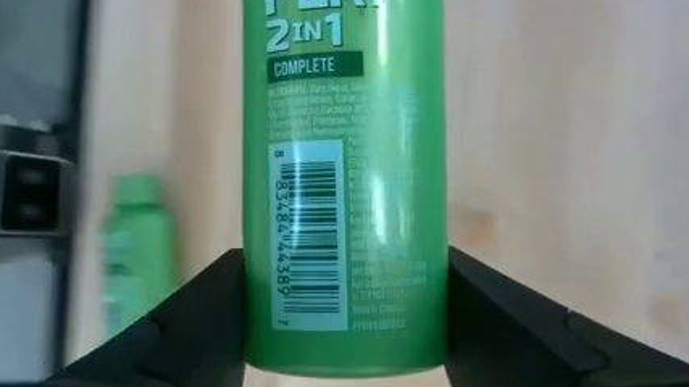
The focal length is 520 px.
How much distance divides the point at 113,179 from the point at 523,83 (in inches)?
8.43

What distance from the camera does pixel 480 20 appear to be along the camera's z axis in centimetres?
21.0

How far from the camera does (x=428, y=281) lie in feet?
0.29

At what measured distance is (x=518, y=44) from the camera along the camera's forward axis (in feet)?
0.67

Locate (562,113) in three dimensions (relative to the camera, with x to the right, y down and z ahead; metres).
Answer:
(0.078, -0.029, 0.196)

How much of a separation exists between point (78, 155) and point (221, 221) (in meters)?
0.11

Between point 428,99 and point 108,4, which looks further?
point 108,4

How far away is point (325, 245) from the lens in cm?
8.4

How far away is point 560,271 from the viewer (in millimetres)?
193

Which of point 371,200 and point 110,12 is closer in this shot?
point 371,200

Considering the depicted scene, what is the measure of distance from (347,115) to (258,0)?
2.6 cm

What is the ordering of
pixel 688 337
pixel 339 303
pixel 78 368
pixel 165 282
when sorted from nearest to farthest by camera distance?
pixel 78 368 < pixel 339 303 < pixel 688 337 < pixel 165 282

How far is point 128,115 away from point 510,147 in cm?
20.0

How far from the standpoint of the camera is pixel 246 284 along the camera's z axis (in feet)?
0.30

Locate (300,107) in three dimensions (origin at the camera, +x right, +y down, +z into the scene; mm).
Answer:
(-7, -14, 85)

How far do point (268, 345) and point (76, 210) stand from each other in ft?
0.81

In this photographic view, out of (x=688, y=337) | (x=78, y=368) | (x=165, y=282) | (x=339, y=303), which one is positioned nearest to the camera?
(x=78, y=368)

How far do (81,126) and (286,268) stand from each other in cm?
26.2

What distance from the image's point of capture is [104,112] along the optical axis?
290 millimetres

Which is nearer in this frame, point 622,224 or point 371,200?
point 371,200

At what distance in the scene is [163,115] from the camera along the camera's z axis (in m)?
0.27

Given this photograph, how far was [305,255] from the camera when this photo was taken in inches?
3.31

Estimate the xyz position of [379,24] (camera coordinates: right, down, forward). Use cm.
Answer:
(0.6, -2.7, 8.5)
